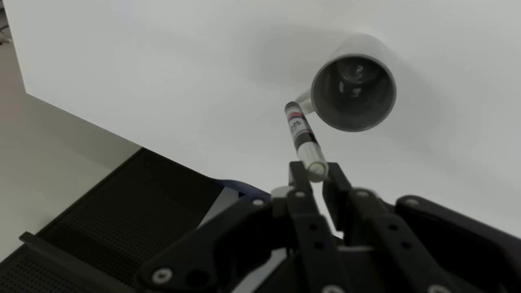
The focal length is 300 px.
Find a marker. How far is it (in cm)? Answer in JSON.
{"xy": [310, 155], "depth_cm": 17.4}
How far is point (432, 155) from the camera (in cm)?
45.0
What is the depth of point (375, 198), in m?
0.126
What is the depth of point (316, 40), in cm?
41.5
